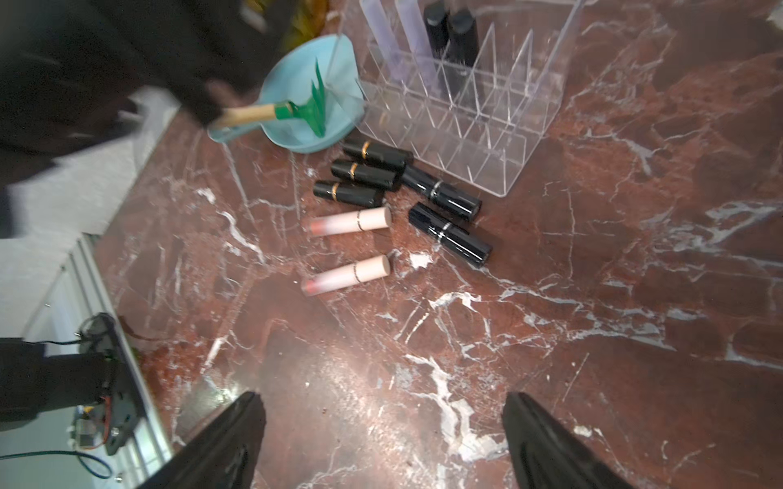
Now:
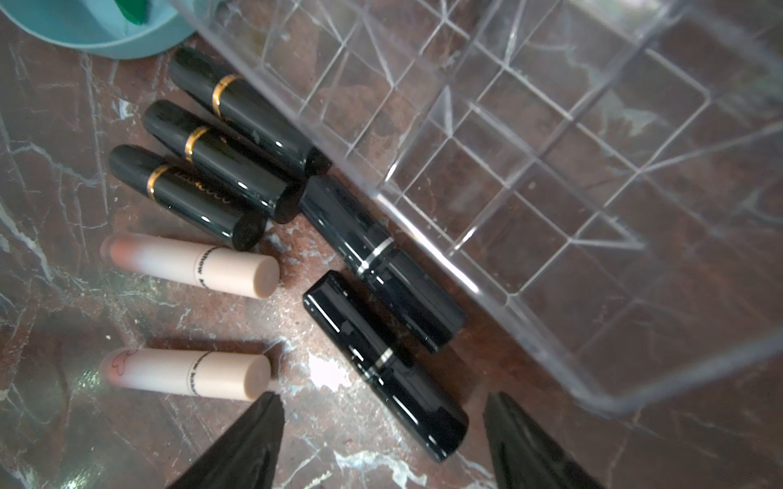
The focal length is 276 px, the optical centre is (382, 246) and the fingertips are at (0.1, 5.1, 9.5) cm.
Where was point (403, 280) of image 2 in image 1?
[449, 191]
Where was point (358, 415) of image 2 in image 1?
[439, 275]
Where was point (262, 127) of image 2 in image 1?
[384, 154]
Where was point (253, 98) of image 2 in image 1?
[379, 146]
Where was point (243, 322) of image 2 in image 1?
[373, 248]
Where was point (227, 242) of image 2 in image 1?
[370, 205]
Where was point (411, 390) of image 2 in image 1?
[461, 235]
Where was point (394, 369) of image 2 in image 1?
[450, 229]
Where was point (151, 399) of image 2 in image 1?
[320, 309]
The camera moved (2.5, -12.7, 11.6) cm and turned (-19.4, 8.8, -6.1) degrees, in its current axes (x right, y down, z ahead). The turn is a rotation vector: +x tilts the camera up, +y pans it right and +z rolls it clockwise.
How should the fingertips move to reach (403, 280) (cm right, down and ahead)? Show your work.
In image 1: (449, 191)
Lens distortion: small
Corrected for the turn = (449, 191) rotated by (19.4, -8.8, 6.1) degrees = (422, 92)
Disparity in y = 92 − 280 = -188 px
Pixels from centre = 92 − 246 = -154 px
Depth = (focal length × move down − pixels from centre × move ahead) ÷ disparity = (276 × (-12.7) − (-154) × 11.6) ÷ (-188) = (-3505.2 − (-1786.4)) ÷ (-188) = -1718.8 ÷ (-188) = 9.1 cm
Right of the camera = (x − centre x) × depth ÷ focal length = (403 − 382) × 9.1 ÷ 276 = 0.7 cm
Down from the camera = (y − centre y) × depth ÷ focal length = (280 − 246) × 9.1 ÷ 276 = 1.1 cm
From the fingertips = (right, down, depth) − fingertips = (0.7, 1.1, 9.1) − (0.1, 5.1, 9.5) = (0.6, -4.0, -0.4) cm
Between the fingers? no
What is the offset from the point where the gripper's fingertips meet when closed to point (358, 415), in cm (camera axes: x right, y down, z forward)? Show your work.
In image 1: (439, 275)
Lens distortion: small
Corrected for the turn = (439, 275) rotated by (19.4, -8.8, 6.1) degrees = (398, 184)
Disparity in y = 184 − 415 = -231 px
Pixels from centre = 184 − 246 = -62 px
Depth = (focal length × move down − pixels from centre × move ahead) ÷ disparity = (276 × (-12.7) − (-62) × 11.6) ÷ (-231) = (-3505.2 − (-719.2)) ÷ (-231) = -2786 ÷ (-231) = 12.1 cm
Right of the camera ≈ -1.1 cm
Down from the camera ≈ 6.9 cm
From the fingertips = (right, down, depth) − fingertips = (-1.1, 6.9, 12.1) − (0.1, 5.1, 9.5) = (-1.2, 1.8, 2.6) cm
Between the fingers? no
